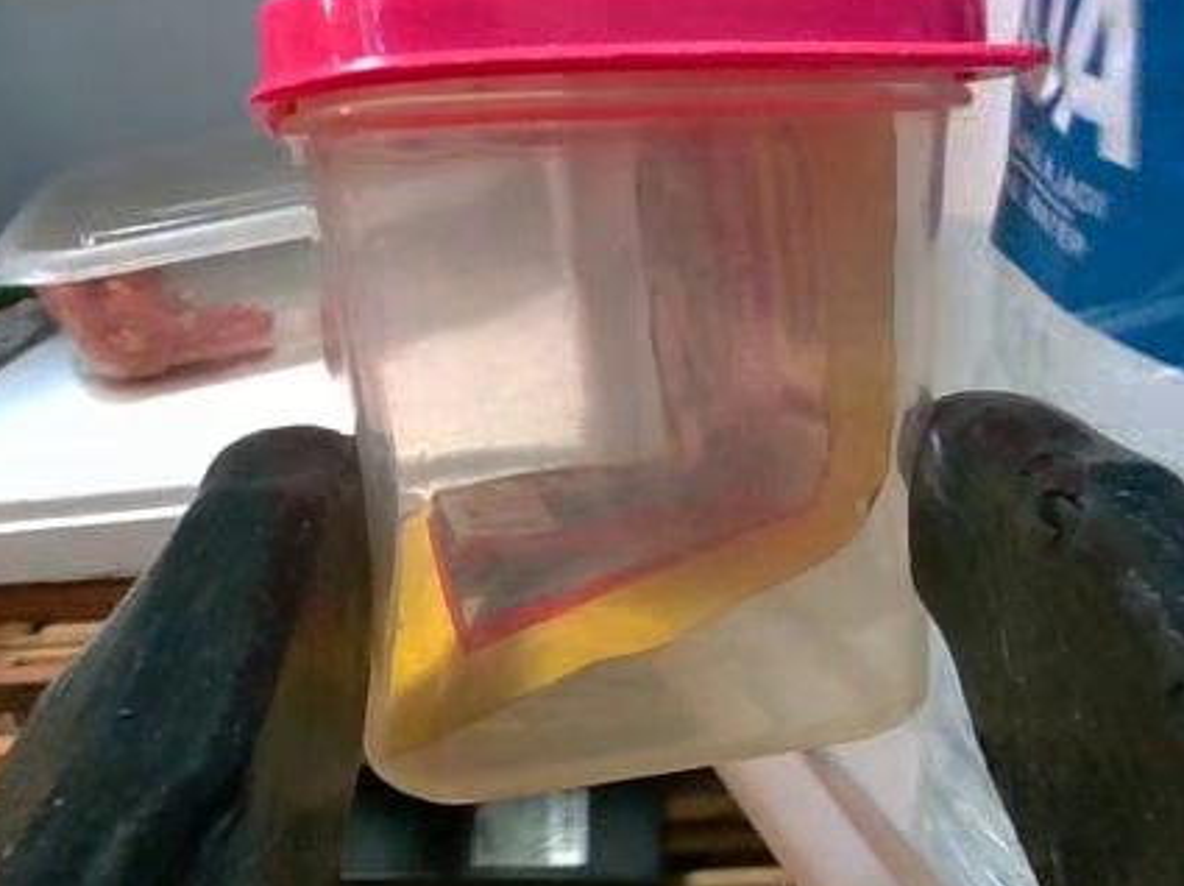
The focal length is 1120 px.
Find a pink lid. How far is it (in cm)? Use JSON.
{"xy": [497, 20], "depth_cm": 7.9}
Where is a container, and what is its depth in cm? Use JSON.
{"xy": [628, 204], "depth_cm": 9.0}
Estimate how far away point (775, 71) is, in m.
0.08
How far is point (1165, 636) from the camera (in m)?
0.06
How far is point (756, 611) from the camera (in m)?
0.11
